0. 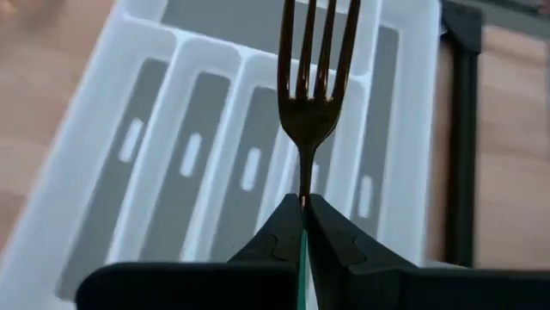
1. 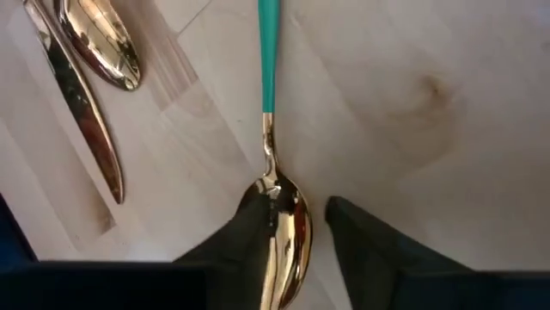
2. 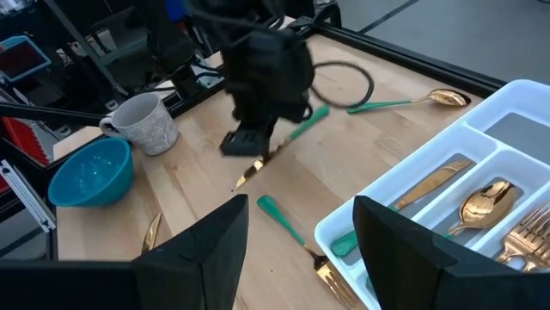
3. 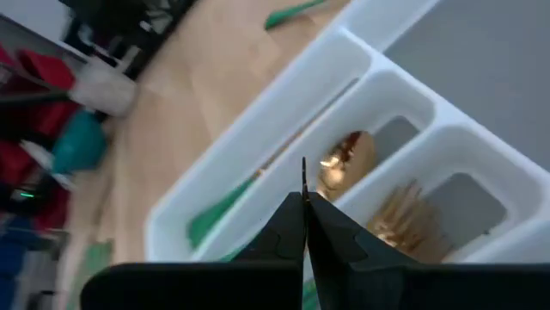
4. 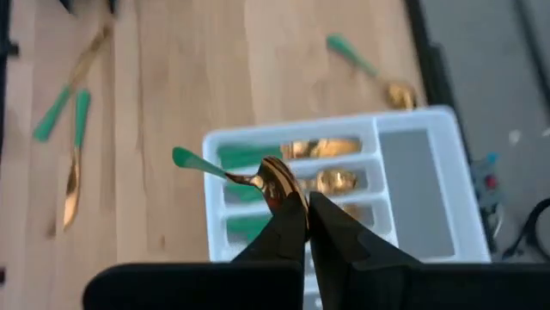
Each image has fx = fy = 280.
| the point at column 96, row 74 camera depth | 47.7 centimeters |
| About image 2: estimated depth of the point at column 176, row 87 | 63.5 centimeters |
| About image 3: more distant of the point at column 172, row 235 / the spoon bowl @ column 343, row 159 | the point at column 172, row 235 |
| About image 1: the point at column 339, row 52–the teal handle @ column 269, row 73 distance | 2.7 centimeters |
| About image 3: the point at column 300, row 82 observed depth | 25.0 centimeters |
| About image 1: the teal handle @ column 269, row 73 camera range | 10.9 centimeters |
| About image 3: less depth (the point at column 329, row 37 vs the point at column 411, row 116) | the point at column 411, row 116 |
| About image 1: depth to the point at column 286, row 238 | 11.0 centimeters |
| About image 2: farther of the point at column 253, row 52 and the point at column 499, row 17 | the point at column 499, row 17 |
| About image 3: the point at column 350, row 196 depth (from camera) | 16.5 centimeters |
